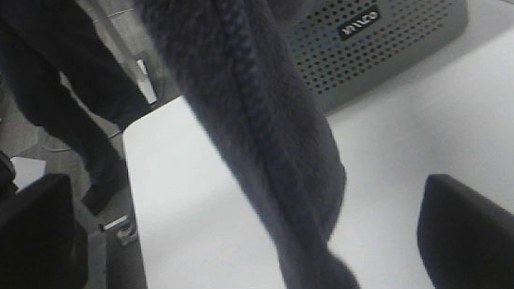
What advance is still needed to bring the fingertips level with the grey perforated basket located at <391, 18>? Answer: about 39.0 centimetres
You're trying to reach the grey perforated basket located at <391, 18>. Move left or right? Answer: right
